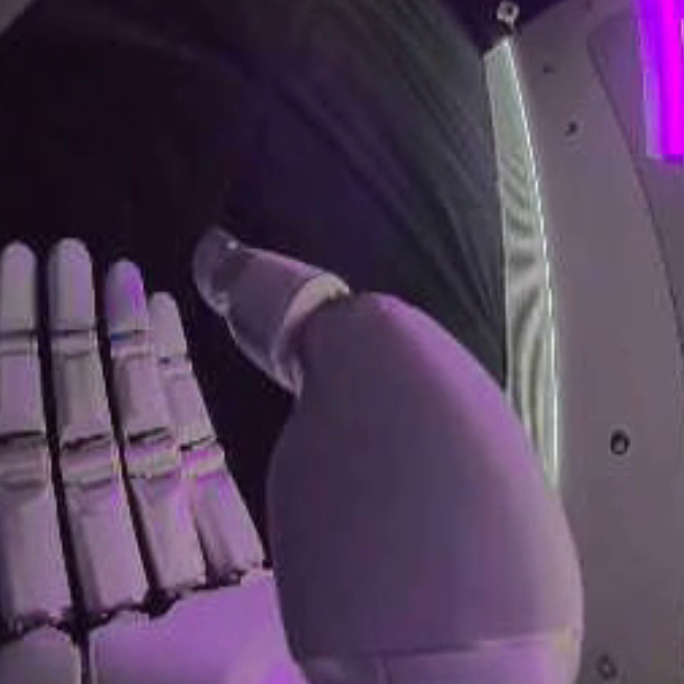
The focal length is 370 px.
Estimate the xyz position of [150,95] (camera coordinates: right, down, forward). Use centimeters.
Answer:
(-39.2, -43.4, 64.7)

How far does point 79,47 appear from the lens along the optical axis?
0.544 m

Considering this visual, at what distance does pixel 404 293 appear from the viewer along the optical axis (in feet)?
3.776

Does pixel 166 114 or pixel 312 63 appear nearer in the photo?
pixel 166 114

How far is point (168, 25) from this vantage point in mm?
703

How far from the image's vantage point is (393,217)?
3.851 ft

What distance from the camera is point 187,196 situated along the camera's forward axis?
68.1 centimetres

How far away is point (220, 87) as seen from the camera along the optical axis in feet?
2.556

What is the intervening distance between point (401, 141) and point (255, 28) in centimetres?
62.3

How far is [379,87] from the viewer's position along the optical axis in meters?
1.267

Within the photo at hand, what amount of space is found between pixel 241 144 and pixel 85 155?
14.39 inches

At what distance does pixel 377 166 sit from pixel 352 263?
0.342 m

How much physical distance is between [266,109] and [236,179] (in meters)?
0.218

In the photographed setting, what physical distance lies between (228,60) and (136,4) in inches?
10.37

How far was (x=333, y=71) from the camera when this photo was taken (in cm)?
109.4

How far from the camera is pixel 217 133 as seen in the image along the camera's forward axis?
0.754 metres

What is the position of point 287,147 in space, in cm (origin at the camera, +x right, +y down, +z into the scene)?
(-12.9, -40.7, 89.7)

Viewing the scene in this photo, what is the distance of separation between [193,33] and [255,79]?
7.47 inches

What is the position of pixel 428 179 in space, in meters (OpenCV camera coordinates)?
(0.350, -0.508, 1.392)
